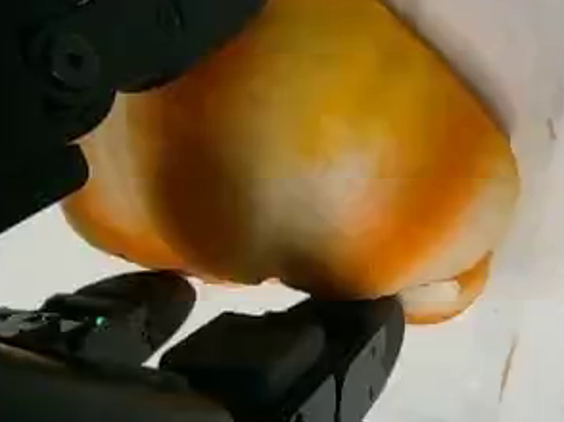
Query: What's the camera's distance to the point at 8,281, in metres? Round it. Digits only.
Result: 0.28
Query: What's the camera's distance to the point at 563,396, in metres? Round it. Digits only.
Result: 0.22
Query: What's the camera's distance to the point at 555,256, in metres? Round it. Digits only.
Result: 0.18
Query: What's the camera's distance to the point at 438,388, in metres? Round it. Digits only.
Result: 0.24
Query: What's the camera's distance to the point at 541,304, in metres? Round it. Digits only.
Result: 0.20
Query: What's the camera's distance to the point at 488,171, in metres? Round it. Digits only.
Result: 0.15
